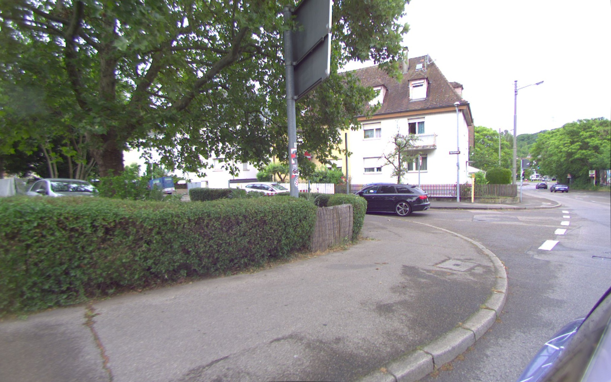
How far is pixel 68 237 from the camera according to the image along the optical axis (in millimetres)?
3194

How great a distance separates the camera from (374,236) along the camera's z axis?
7.91 meters

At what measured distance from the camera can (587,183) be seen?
58394mm

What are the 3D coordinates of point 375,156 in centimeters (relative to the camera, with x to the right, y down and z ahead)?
(636, -254, 2724)

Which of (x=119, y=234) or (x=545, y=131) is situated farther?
(x=545, y=131)

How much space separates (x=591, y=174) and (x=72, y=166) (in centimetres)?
7575

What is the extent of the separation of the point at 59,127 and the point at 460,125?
24.2 meters

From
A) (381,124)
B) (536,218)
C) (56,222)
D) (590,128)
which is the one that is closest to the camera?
(56,222)

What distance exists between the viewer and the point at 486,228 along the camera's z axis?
10485 mm

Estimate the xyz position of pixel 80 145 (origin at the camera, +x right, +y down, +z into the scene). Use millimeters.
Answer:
(-4698, -850, 6718)

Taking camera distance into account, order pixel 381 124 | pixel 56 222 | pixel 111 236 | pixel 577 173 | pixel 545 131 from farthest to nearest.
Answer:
pixel 545 131 > pixel 577 173 > pixel 381 124 > pixel 111 236 > pixel 56 222

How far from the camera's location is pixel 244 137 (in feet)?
31.3

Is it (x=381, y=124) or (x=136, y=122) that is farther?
(x=381, y=124)

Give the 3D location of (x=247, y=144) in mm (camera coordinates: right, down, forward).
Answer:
(-1510, -1144, 8766)

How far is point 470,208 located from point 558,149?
5511 cm

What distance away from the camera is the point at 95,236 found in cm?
346

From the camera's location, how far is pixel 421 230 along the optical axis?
9.04 meters

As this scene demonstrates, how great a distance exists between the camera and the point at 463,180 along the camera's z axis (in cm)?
2382

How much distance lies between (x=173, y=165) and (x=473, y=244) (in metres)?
10.3

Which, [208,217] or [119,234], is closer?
[119,234]

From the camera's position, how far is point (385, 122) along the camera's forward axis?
87.0 ft

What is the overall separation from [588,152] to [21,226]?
231 feet

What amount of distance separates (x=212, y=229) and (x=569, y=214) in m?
17.7
